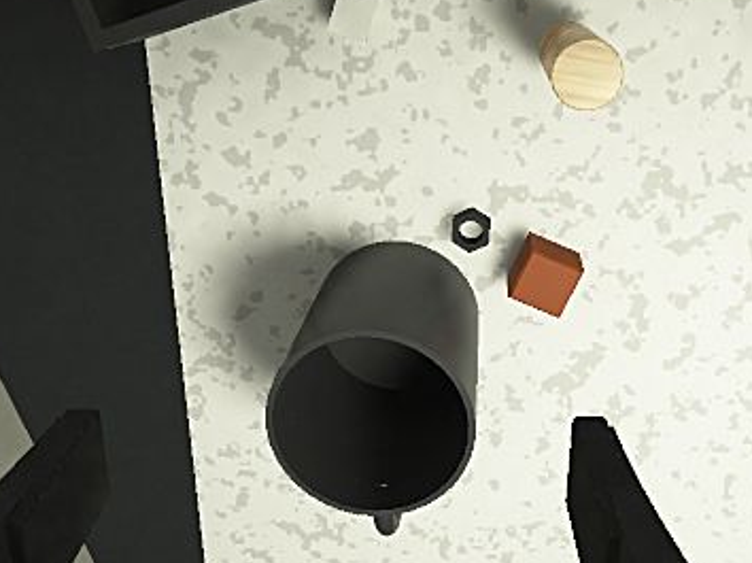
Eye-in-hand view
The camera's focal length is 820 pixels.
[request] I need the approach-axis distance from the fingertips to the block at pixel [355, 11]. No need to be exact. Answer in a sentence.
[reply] Along where the gripper points, the separation between its tips and the block at pixel [355, 11] is 0.25 m.
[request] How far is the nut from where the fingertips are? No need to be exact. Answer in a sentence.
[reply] From the end effector fingertips to the nut it is 0.27 m.
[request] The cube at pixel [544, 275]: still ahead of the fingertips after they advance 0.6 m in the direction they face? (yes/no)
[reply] No.
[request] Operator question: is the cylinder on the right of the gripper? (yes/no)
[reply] Yes.
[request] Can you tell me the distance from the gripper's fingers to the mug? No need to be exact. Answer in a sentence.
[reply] The Euclidean distance from the gripper fingertips to the mug is 0.30 m.
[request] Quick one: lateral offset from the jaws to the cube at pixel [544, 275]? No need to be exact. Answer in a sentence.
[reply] The horizontal offset in the image from the tool tip to the cube at pixel [544, 275] is 0.07 m to the right.
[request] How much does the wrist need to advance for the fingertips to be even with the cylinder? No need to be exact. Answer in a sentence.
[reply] In the pointing direction, the distance still to close between the jaws and the cylinder is 0.19 m.
